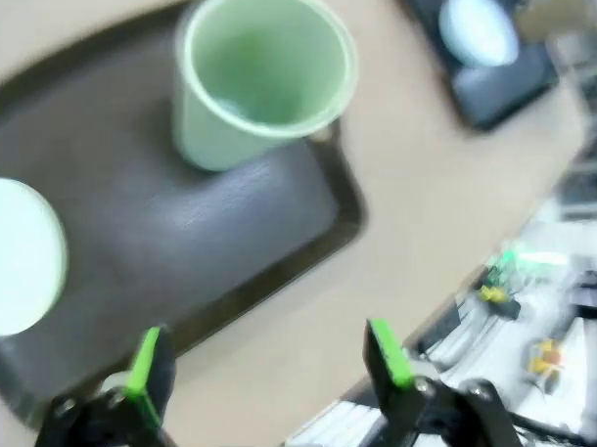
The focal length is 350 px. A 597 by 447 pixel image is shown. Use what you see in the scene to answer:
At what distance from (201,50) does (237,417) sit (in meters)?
0.32

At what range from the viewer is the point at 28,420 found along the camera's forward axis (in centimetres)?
22.1

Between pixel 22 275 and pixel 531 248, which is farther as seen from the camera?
pixel 531 248

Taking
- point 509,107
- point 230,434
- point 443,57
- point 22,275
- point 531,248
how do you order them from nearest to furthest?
point 22,275 → point 230,434 → point 443,57 → point 509,107 → point 531,248

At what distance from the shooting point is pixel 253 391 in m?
0.33

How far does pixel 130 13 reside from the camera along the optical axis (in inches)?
11.11

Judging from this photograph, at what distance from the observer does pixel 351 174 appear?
0.34m

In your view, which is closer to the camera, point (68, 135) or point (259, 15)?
point (259, 15)

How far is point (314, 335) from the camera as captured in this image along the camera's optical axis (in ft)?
1.16

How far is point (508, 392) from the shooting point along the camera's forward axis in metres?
0.74

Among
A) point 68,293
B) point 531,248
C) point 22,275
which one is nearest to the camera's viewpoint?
point 22,275

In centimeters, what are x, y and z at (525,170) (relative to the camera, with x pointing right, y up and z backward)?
(38.8, 9.2, -51.9)

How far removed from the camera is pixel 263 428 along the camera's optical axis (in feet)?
1.07

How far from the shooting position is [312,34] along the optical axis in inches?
7.34

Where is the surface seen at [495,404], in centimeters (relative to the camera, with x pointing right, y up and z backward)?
(5.9, -5.3, -8.5)

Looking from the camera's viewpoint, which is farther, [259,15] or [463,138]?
[463,138]

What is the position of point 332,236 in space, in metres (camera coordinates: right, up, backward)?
(0.033, -0.012, -0.346)

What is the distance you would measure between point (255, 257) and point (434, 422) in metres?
0.25

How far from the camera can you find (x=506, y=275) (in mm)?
707

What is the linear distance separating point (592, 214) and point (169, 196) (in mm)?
2752

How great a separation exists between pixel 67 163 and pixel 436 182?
41.0 cm

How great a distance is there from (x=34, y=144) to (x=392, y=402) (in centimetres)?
32.8

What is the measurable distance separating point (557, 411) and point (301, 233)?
103.2 centimetres
